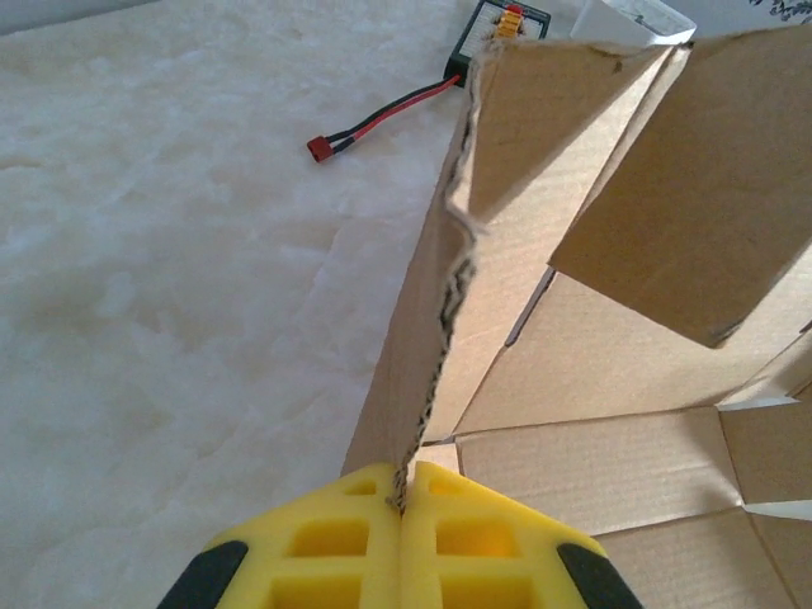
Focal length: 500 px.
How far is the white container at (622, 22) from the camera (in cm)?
46.2
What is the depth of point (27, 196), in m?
0.256
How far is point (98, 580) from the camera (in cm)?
17.2
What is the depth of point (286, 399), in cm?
22.3
